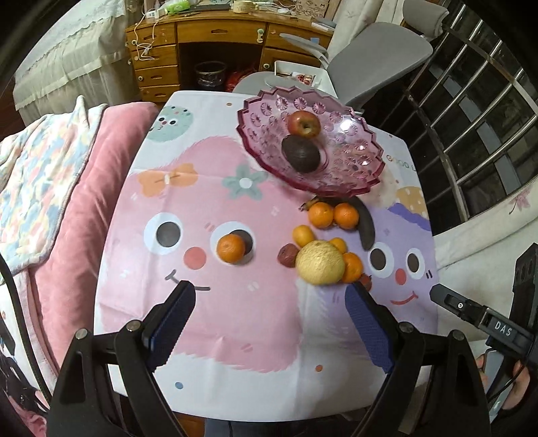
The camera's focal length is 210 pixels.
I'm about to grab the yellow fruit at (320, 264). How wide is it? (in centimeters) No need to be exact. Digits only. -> 6
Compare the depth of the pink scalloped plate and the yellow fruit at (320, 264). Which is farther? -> pink scalloped plate
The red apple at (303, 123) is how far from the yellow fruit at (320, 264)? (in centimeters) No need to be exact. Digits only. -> 26
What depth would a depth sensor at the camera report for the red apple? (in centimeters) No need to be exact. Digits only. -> 35
